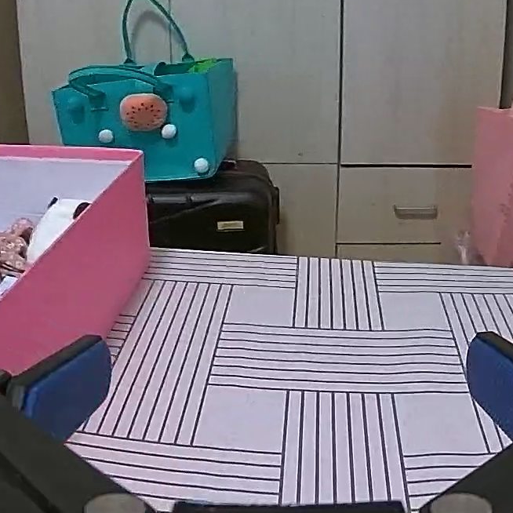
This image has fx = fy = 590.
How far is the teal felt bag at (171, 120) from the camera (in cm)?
103.7
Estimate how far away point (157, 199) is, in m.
1.025
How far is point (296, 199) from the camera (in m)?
1.257
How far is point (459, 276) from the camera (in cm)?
51.7
